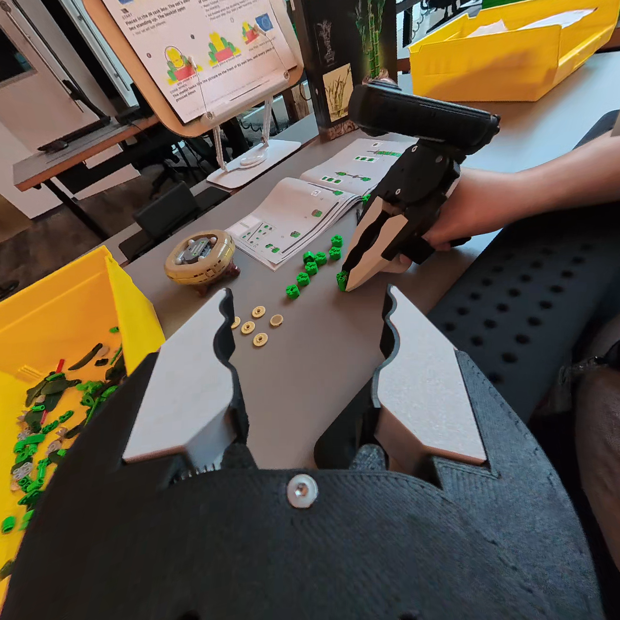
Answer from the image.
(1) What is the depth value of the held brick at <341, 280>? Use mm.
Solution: Roughly 300 mm.
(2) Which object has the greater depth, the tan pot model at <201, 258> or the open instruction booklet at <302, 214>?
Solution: I think the open instruction booklet.
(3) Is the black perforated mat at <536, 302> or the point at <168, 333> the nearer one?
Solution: That would be the black perforated mat at <536, 302>.
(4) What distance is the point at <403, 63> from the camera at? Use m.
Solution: The camera is 0.841 m from the point at <403, 63>.
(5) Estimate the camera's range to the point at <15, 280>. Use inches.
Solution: That's 93.3 in.
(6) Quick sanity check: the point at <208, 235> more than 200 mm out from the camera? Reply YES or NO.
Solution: YES.
